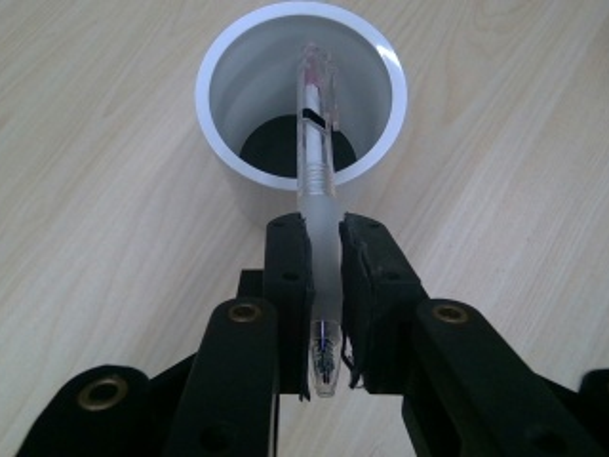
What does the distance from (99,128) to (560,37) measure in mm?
318

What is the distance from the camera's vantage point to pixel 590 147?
0.888 feet

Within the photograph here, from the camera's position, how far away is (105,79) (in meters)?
0.27

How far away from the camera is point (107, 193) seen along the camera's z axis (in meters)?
0.25

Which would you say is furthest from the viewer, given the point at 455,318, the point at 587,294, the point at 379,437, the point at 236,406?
the point at 587,294

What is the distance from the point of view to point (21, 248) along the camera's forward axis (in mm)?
241

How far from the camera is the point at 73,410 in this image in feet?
0.18

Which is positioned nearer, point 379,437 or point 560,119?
point 379,437

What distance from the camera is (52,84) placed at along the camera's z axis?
0.27 meters

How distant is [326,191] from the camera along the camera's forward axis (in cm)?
11.5

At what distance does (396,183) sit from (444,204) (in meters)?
0.03

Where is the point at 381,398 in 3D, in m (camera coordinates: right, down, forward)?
(0.042, 0.094, 0.230)

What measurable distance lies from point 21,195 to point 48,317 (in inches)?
3.12

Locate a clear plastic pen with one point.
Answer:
[318, 179]

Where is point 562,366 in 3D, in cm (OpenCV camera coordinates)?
(14.5, 7.8, 23.8)

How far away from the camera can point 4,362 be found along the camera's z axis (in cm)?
22.6

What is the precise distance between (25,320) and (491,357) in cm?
25.7
